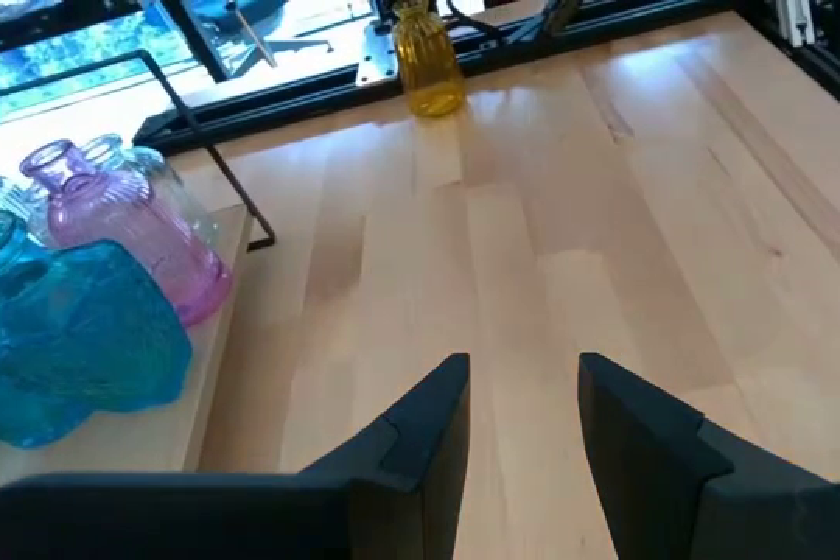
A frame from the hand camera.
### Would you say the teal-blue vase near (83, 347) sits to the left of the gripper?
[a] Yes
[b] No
a

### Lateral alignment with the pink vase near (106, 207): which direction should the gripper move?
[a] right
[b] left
b

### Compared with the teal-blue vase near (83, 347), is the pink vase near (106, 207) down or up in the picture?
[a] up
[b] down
a

